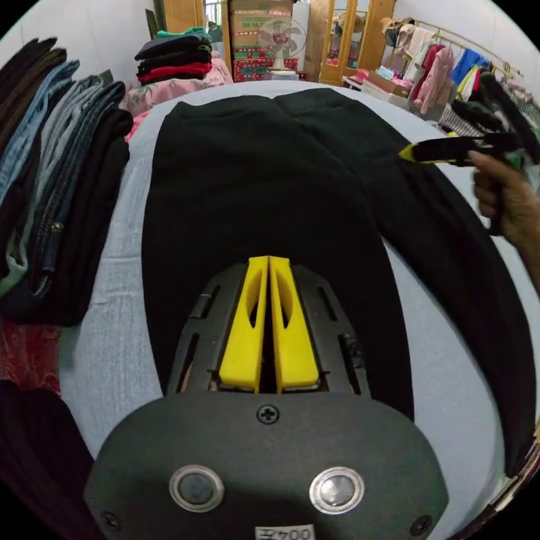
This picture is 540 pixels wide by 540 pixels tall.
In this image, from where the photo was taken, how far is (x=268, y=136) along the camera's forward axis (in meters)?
0.273

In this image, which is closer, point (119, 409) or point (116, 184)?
point (119, 409)

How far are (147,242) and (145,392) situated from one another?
0.164 meters

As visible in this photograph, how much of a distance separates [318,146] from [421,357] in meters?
0.328

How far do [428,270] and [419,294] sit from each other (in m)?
0.033

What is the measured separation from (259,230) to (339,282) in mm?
101

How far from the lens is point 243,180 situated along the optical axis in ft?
0.753

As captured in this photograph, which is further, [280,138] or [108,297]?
[280,138]

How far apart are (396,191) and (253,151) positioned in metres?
0.221

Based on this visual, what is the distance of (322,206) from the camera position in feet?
0.733

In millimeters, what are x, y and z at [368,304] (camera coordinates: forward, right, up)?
(187, 102, -37)

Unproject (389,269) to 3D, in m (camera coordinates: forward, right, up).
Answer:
(0.203, 0.140, 0.000)

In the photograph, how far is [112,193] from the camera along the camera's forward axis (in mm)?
223

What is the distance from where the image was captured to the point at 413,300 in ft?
0.644

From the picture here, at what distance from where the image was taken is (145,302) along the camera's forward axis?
0.178 m

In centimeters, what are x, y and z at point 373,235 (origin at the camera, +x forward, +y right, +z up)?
(21.4, 12.5, 4.1)

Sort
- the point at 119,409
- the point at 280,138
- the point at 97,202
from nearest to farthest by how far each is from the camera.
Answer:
the point at 119,409 < the point at 97,202 < the point at 280,138

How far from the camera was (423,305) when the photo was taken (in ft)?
0.636

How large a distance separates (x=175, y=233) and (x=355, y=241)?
8.07 inches

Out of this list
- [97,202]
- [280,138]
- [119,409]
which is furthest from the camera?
[280,138]

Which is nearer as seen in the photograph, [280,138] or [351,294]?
[351,294]

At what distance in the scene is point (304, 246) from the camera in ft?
0.670

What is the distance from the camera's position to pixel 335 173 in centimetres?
24.3
